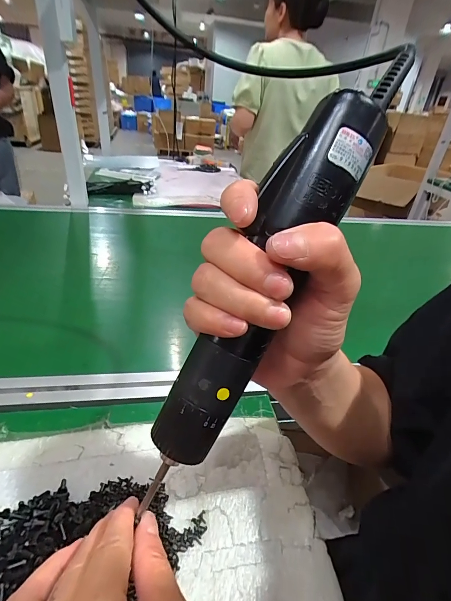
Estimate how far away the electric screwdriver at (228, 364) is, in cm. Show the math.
Opposite edges: (406, 44), (136, 522)
Actual size across the line of sight ≈ 27.4 cm
Size in pixels = sqrt((406 - 136)^2 + (522 - 44)^2) = 549 px
Focal length ≈ 320 px
Depth = focal length * actual size / size in pixels = 320 * 27.4 / 549 = 16.0 cm
